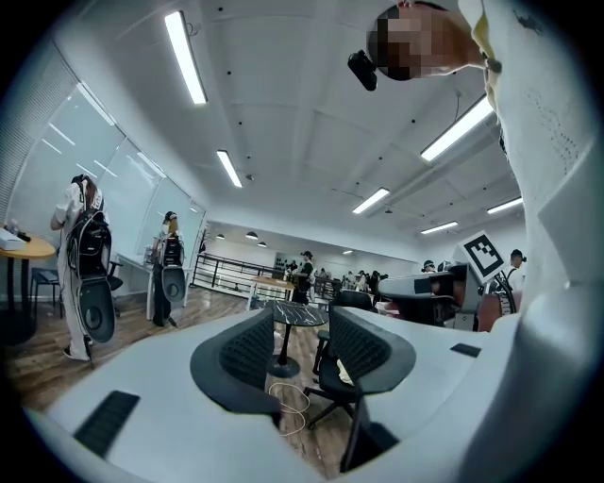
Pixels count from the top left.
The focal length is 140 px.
**Question:** What is the true 3D distance from point (274,286) to point (404,168)? (Unit: m)
**Answer:** 4.65 metres

**Question:** is point (195,124) closer than 5 metres to the camera
Reply YES or NO.
**Answer:** YES

**Question:** Measure the straight-line distance from point (306,198) to point (239,118). (Unit: m)
**Answer:** 3.45 metres

**Question:** How far off is point (259,216) from point (195,124)? (Unit: m)
**Answer:** 3.40 metres

**Question:** camera to point (239,118) distance pls
(Unit: m)
**Answer:** 2.52 metres

**Question:** Let me know the depth of point (259,216). (Unit: m)
**Answer:** 5.00 metres

